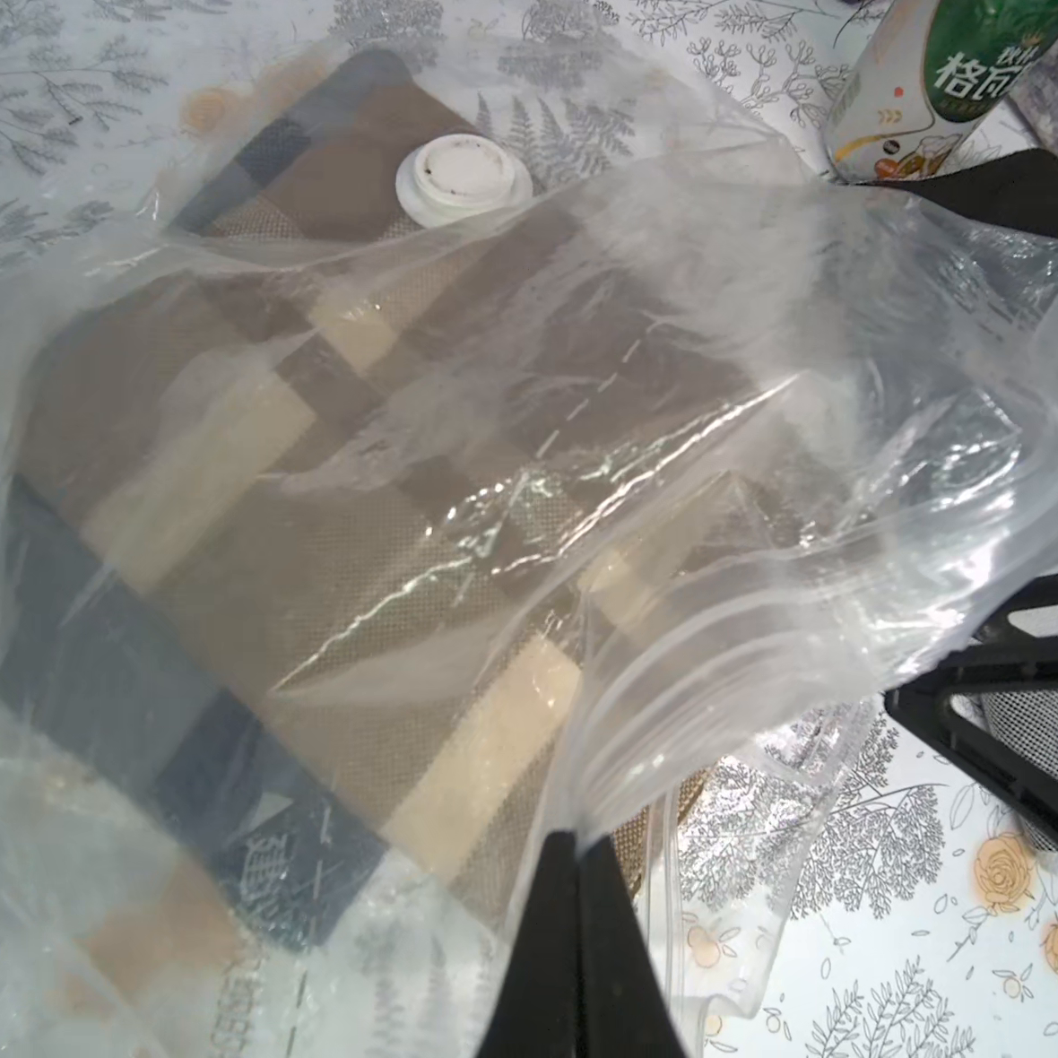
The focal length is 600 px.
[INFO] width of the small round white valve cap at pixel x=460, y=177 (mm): 41
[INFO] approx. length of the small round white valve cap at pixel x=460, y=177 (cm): 6.2
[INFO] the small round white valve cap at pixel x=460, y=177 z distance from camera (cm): 28.8
